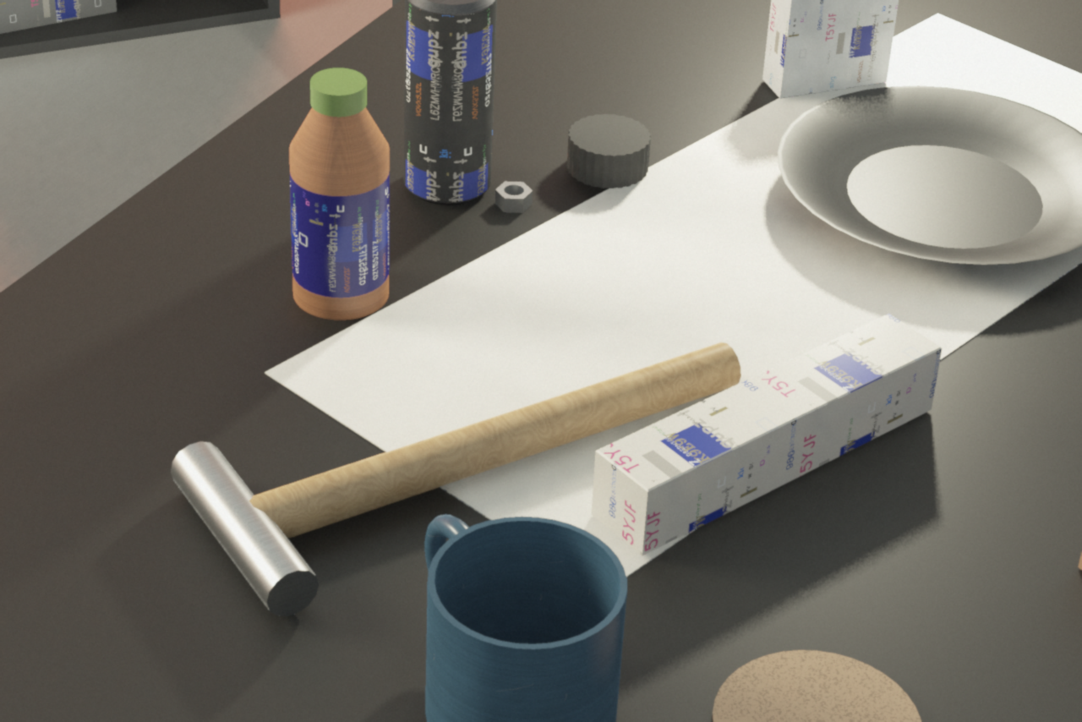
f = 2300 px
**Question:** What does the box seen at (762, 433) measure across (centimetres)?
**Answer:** 6cm

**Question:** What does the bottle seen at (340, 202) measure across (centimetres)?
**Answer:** 5cm

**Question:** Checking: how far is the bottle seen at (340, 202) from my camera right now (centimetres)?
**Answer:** 123cm

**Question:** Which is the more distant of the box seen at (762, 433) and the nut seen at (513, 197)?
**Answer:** The nut

